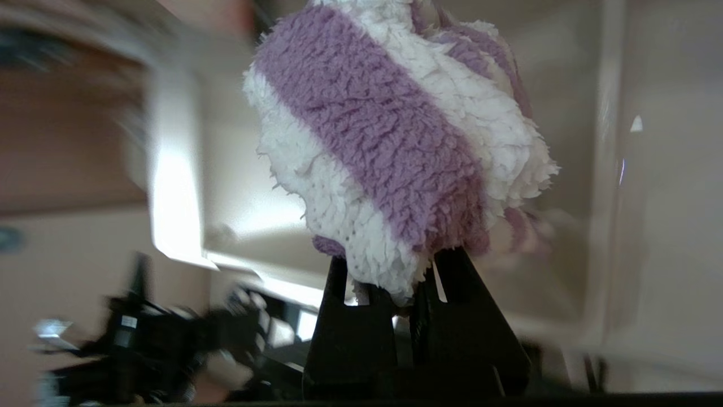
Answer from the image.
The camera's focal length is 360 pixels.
(1) Check whether the distance from the camera to the spot at (506, 22) exceeds 20 centimetres.
Solution: yes
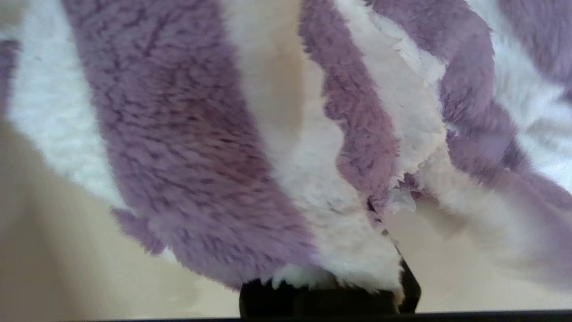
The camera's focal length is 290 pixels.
(2) Check whether the distance from the camera to the spot at (149, 261) exceeds 6.4 centimetres.
Solution: yes
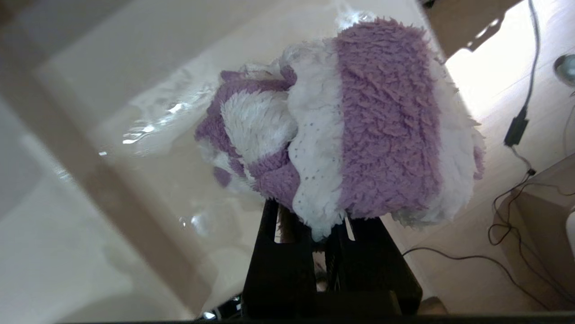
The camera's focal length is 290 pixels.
(3) Check whether the distance from the camera to the spot at (65, 74) exceeds 10 centimetres.
Solution: yes
